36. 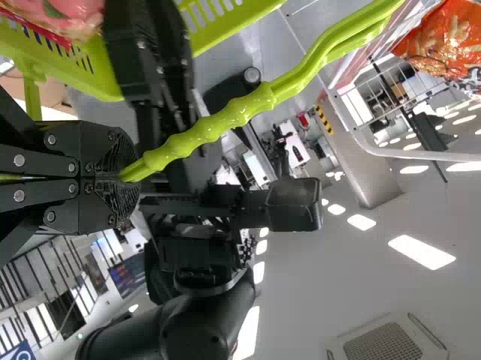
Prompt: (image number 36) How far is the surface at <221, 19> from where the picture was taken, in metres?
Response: 0.319

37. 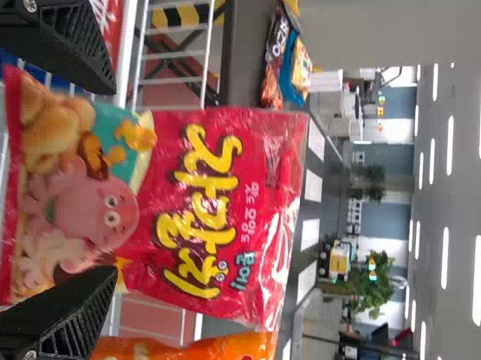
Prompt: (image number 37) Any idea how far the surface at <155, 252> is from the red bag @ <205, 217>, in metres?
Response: 0.042

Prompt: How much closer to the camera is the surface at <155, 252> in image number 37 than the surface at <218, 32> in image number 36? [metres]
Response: 0.082

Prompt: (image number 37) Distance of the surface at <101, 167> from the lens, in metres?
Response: 0.233

